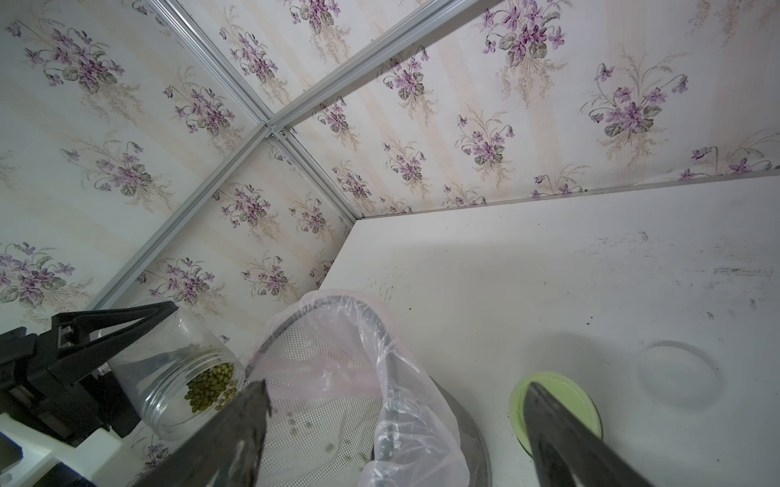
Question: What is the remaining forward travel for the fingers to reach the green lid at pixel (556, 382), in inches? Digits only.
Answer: 5.3

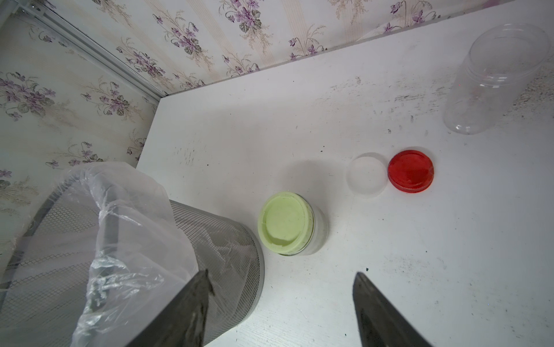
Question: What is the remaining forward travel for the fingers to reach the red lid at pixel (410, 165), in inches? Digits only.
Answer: 8.7

